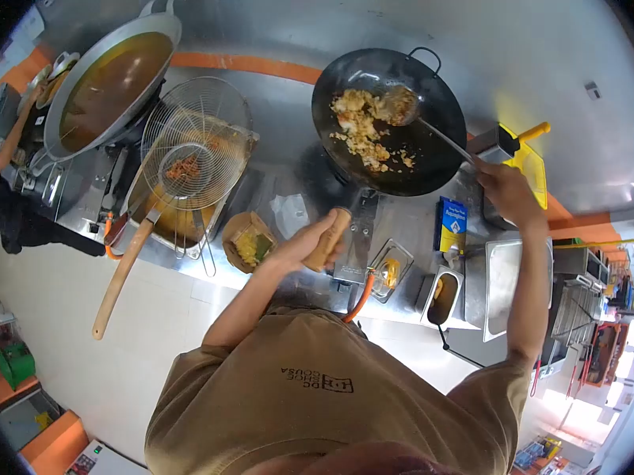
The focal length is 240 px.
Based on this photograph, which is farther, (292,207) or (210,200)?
(292,207)

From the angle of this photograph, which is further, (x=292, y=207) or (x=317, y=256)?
(x=292, y=207)

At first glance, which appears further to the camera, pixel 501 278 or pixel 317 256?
pixel 501 278

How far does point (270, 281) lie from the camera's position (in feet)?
1.36

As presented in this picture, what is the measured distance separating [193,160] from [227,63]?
0.50 meters

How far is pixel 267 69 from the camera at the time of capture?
2.436ft

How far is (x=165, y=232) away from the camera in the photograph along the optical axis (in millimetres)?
518

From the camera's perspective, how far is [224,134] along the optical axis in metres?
0.52

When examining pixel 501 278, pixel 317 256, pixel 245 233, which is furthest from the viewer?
pixel 501 278

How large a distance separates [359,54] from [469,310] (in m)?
0.85

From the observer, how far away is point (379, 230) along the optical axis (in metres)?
0.72

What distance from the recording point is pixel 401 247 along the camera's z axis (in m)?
0.71

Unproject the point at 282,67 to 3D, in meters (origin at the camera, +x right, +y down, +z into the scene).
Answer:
(-0.130, -0.628, 0.732)

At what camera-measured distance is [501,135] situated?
0.53 meters

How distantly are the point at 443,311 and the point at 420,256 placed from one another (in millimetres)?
192

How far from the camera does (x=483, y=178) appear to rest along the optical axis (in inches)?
12.70

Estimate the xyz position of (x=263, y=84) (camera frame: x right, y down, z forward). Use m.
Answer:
(-0.177, -0.501, 0.669)

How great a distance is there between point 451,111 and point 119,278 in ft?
2.94

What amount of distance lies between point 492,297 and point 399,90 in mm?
811

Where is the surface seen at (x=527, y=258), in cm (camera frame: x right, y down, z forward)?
(31.0, 3.0, 25.7)

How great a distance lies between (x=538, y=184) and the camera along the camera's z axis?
65.4 cm

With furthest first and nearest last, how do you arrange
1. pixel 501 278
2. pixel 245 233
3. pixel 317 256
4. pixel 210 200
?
pixel 501 278
pixel 245 233
pixel 210 200
pixel 317 256

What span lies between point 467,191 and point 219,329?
899 mm
